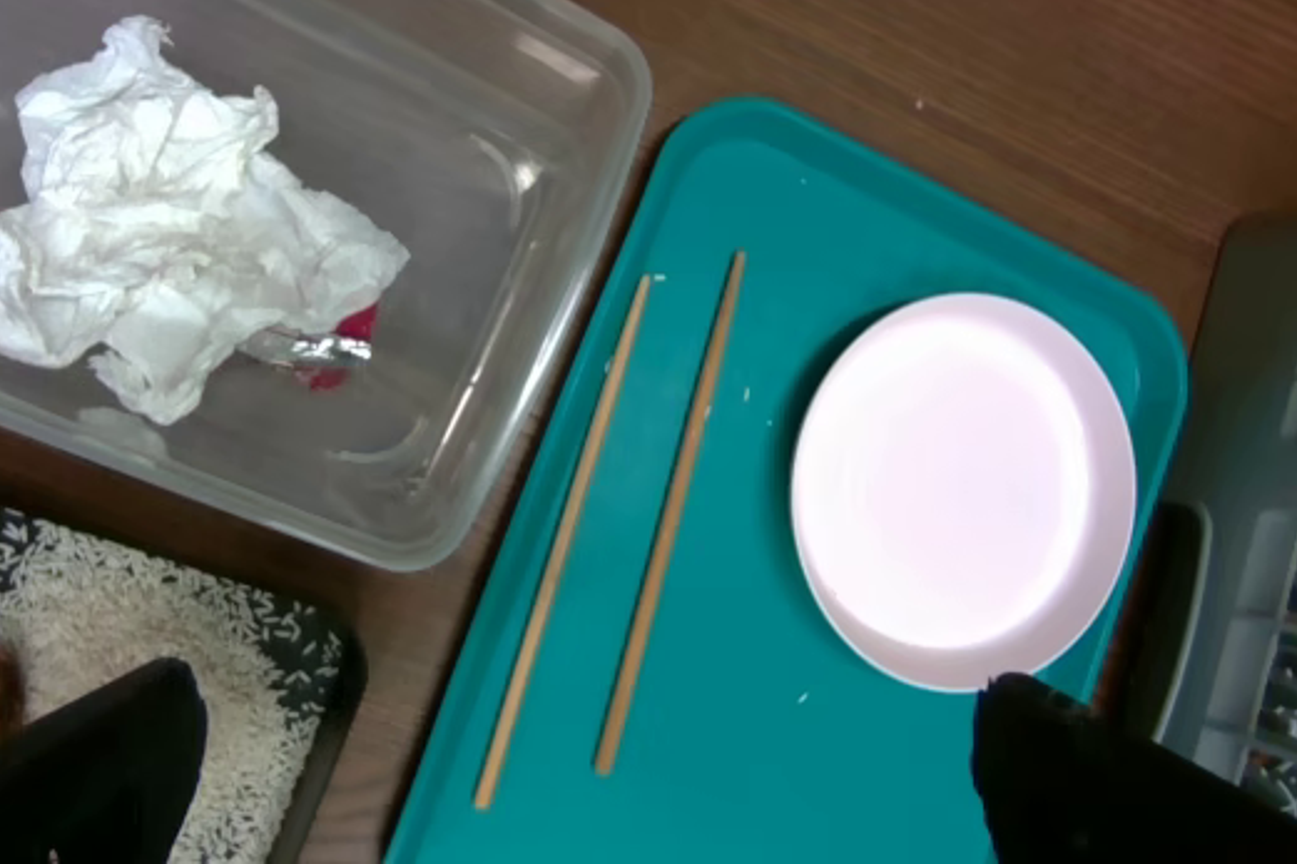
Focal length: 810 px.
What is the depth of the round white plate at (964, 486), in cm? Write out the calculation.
Real size: about 18.7 cm
Edges: (963, 295), (963, 690)
Apparent size = 690 - 295 = 395 px
Depth = focal length * real size / apparent size = 810 * 18.7 / 395 = 38.3 cm
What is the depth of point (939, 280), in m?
0.397
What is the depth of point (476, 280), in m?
0.346
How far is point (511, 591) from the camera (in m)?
0.345
